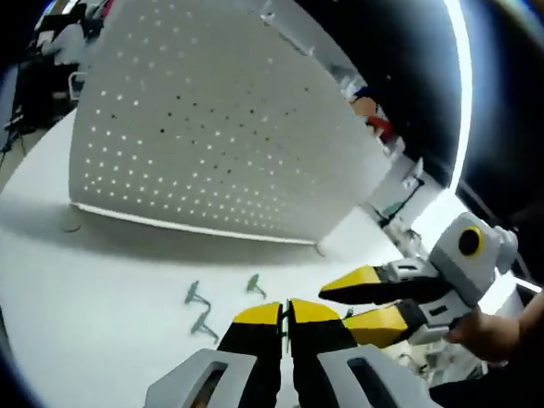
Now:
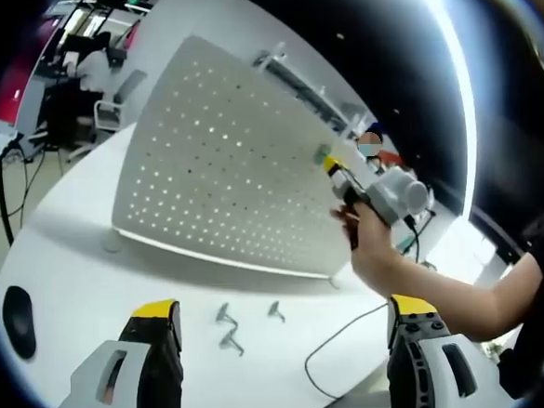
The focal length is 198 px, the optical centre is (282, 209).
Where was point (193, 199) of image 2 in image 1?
[154, 159]
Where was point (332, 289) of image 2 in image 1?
[317, 257]
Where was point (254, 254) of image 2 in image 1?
[229, 219]
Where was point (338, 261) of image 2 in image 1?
[325, 226]
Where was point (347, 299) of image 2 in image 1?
[333, 269]
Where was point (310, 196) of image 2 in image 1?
[294, 152]
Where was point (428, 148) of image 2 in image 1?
[419, 117]
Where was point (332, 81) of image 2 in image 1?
[322, 43]
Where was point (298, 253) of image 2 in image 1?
[281, 217]
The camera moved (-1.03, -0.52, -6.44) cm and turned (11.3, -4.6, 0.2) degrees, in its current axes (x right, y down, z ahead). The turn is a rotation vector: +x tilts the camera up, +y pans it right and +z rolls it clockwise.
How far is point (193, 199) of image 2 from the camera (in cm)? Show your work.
In image 1: (154, 159)
Lens distortion: too large to triangulate
Depth by eye ≈ 32.4 cm
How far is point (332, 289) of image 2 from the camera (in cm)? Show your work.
In image 1: (317, 257)
Lens distortion: too large to triangulate
Depth by eye ≈ 63.1 cm
